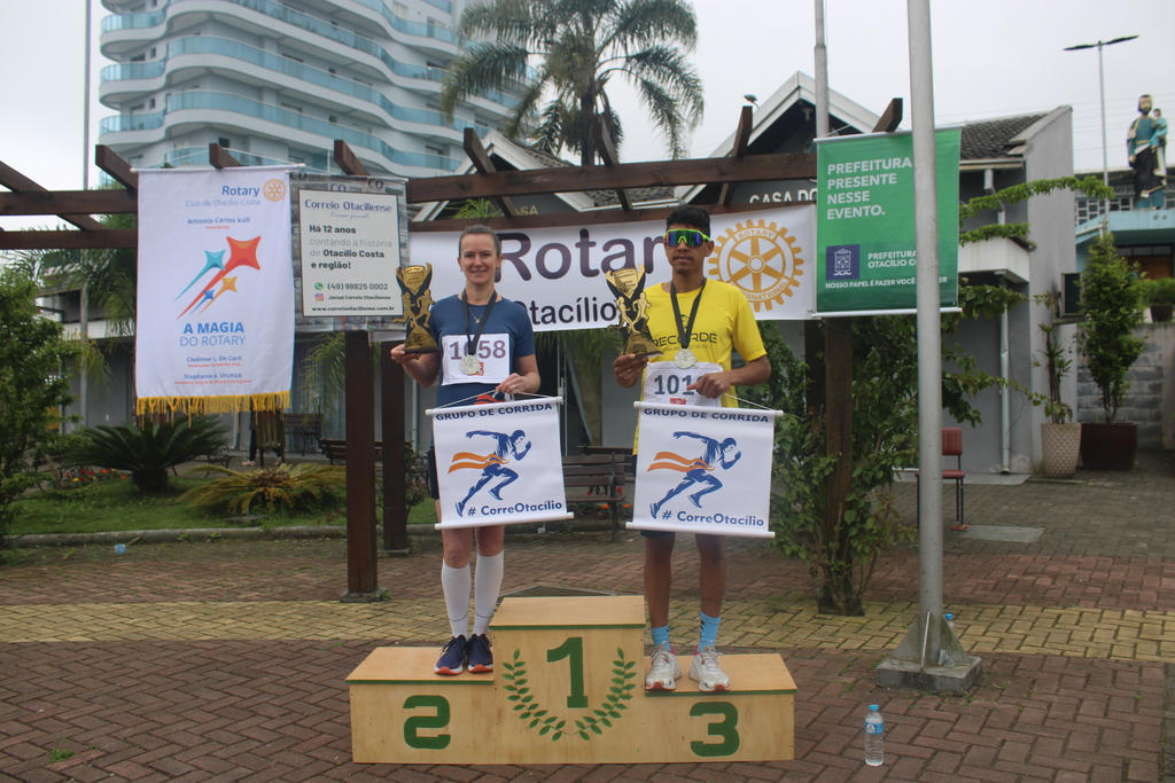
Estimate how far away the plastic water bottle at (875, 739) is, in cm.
356.1
